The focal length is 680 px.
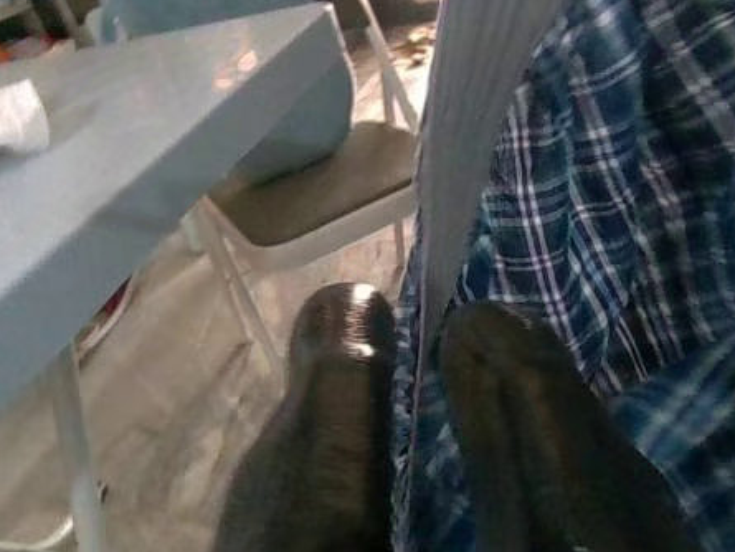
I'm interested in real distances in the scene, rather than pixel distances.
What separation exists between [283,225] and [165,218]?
600 millimetres

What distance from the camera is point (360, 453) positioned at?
0.217ft

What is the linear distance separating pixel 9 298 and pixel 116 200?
3.20 inches

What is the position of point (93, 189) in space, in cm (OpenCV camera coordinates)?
(-14.7, -4.6, 35.9)

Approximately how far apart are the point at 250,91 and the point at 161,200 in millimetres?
131

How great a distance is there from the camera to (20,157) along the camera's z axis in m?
0.44

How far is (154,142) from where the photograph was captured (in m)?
0.40

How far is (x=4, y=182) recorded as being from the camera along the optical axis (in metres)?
0.40

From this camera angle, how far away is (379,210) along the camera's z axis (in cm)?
97.4

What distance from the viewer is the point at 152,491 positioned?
3.703ft

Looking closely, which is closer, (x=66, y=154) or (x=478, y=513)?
(x=478, y=513)

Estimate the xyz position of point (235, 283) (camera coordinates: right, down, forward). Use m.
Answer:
(-0.215, 0.013, 1.088)

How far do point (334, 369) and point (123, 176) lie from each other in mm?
321

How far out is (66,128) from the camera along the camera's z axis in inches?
18.45

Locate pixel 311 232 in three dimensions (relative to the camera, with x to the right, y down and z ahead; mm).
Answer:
(-79, -61, 941)

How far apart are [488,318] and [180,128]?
0.36m

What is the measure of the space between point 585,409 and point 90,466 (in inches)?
23.23

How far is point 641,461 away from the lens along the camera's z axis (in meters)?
0.07

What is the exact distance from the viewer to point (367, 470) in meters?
0.07
